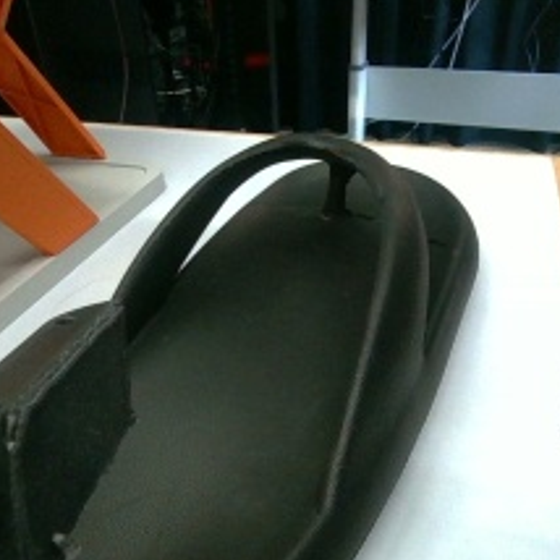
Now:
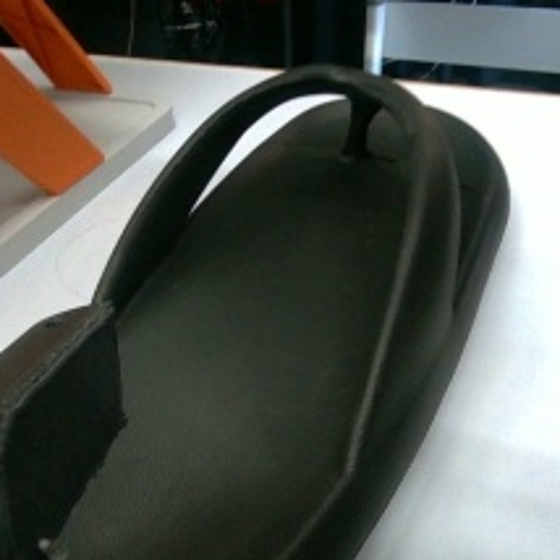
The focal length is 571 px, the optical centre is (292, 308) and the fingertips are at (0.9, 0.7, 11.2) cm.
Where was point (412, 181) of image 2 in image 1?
[382, 233]
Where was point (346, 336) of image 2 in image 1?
[325, 382]
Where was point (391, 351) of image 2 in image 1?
[365, 393]
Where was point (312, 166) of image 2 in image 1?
[294, 224]
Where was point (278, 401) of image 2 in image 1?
[261, 444]
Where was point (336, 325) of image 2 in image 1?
[316, 372]
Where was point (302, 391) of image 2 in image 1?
[283, 434]
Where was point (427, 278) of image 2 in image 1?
[399, 324]
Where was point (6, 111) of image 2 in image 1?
[7, 177]
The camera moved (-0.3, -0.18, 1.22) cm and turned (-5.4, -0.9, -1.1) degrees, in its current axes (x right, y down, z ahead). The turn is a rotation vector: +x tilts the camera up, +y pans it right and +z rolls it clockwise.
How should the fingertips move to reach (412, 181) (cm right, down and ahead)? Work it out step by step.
Same point in image 1: (382, 233)
Lens distortion: small
Corrected for the turn = (382, 233) rotated by (5.4, 0.9, 1.1) degrees = (395, 179)
Parallax in x = 395 - 412 = -17 px
Pixels from centre = 395 - 292 = 103 px
Depth = (focal length · move right - pixels from centre · move ahead) / parallax = (571 · (-0.3) - 103 · 1.22) / (-17) = (-171.3 - 125.66) / (-17) = -296.96 / (-17) = 17.5 cm
Right of the camera = (x - centre x) · depth / focal length = (412 - 292) · 17.5 / 571 = 3.7 cm
Down from the camera = (y - centre y) · depth / focal length = (181 - 308) · 17.5 / 571 = -3.9 cm
From the fingertips = (right, down, depth) - fingertips = (3.7, -3.9, 17.5) - (0.9, 0.7, 11.2) = (2.8, -4.6, 6.3) cm
Is that point where the fingertips would close? no
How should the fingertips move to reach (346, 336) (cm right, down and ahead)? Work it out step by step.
Same point in image 1: (325, 382)
Lens distortion: small, but the parallax is too slight for a reliable depth
Depth by eye ≈ 16.8 cm
Right of the camera = (x - centre x) · depth / focal length = (346 - 292) · 16.8 / 571 = 1.6 cm
Down from the camera = (y - centre y) · depth / focal length = (336 - 308) · 16.8 / 571 = 0.8 cm
From the fingertips = (right, down, depth) - fingertips = (1.6, 0.8, 16.8) - (0.9, 0.7, 11.2) = (0.7, 0.1, 5.6) cm
Is that point where the fingertips would close? no
